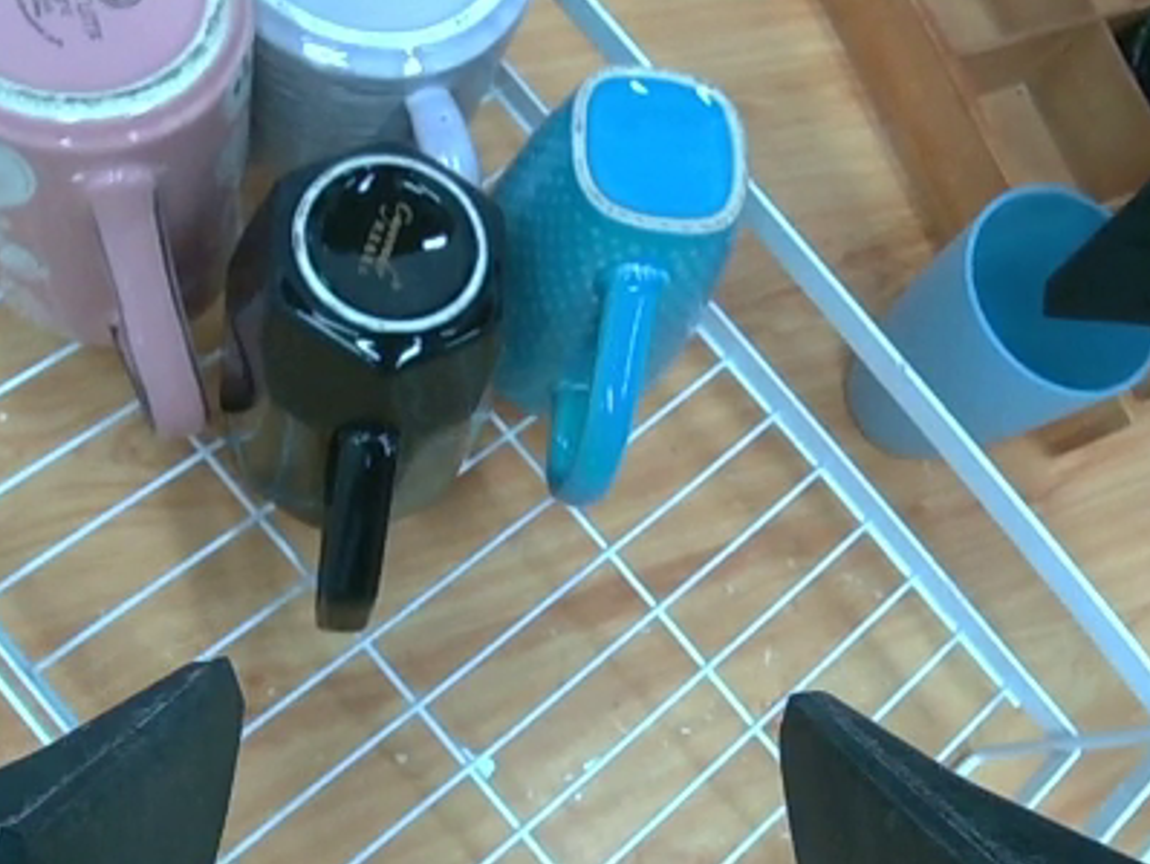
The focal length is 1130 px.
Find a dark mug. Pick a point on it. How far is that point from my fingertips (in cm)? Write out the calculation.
Where the fingertips would meet: at (506, 703), depth ~ 14.9 cm
Dark mug: at (365, 293), depth ~ 26.5 cm
Forward = object depth - fingertip depth = 26.5 - 14.9 = 11.6 cm
Right of the fingertips ~ -3.4 cm
Down from the fingertips ~ -8.2 cm
Total distance = sqrt(forward**2 + right**2 + down**2) = sqrt(11.6**2 + (-3.4)**2 + (-8.2)**2) = 14.6 cm
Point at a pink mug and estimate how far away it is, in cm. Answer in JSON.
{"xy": [65, 33], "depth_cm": 25.8}
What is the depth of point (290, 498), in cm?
34.4
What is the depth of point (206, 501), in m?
0.402
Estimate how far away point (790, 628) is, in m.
0.444
